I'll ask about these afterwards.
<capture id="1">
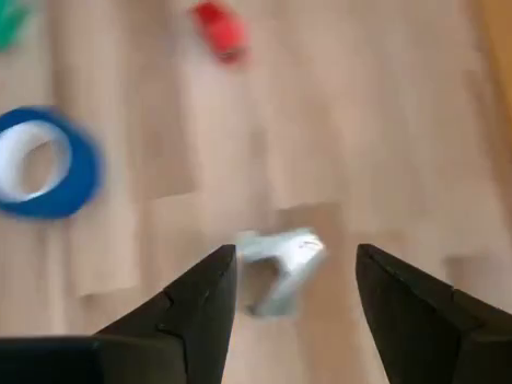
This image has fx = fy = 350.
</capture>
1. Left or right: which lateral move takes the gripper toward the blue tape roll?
left
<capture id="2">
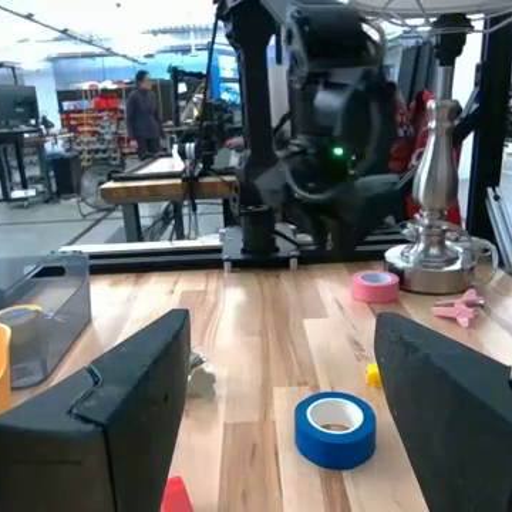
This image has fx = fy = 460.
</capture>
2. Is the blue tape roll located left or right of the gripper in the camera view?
right
